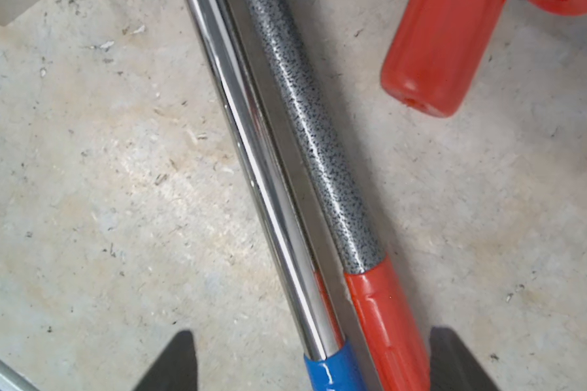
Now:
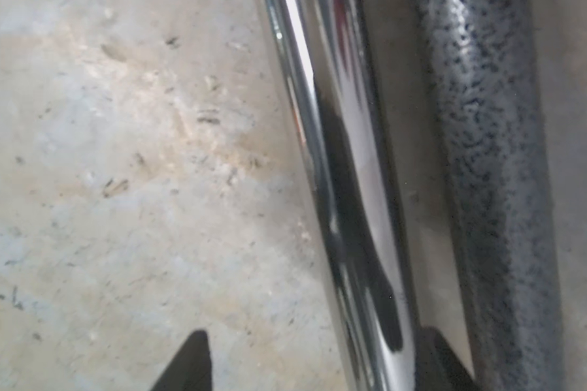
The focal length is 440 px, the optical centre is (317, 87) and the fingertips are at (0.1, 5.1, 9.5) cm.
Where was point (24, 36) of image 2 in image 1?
[121, 110]
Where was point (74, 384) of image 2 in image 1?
[141, 303]
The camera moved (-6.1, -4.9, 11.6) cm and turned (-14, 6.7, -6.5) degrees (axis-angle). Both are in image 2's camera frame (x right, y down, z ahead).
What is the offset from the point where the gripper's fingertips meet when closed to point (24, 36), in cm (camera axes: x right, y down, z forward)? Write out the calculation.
Same point in image 1: (121, 110)
Lens distortion: small, but non-square pixels can throw off triangulation
Estimated depth ~ 11.0 cm
Right of the camera = (x - centre x) * depth / focal length = (24 - 317) * 11.0 / 440 = -7.3 cm
Down from the camera = (y - centre y) * depth / focal length = (36 - 87) * 11.0 / 440 = -1.3 cm
Offset = (right, down, depth) - fingertips = (-7.3, -1.3, 11.0) - (0.1, 5.1, 9.5) = (-7.4, -6.4, 1.5) cm
Between the fingers? no
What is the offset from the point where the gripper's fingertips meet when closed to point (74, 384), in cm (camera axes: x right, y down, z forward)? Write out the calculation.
Same point in image 1: (141, 303)
Lens distortion: small
Without the rotation = (141, 303) rotated by (14, -6.7, 6.5) degrees = (78, 167)
Disparity in y = 167 - 384 = -217 px
Pixels from centre = 167 - 87 = 80 px
Depth = (focal length * move down - pixels from centre * move ahead) / disparity = (440 * (-4.9) - 80 * 11.6) / (-217) = (-2156 - 928) / (-217) = -3084 / (-217) = 14.2 cm
Right of the camera ~ -7.8 cm
Down from the camera ~ 8.9 cm
Offset = (right, down, depth) - fingertips = (-7.8, 8.9, 14.2) - (0.1, 5.1, 9.5) = (-7.9, 3.8, 4.7) cm
Between the fingers? no
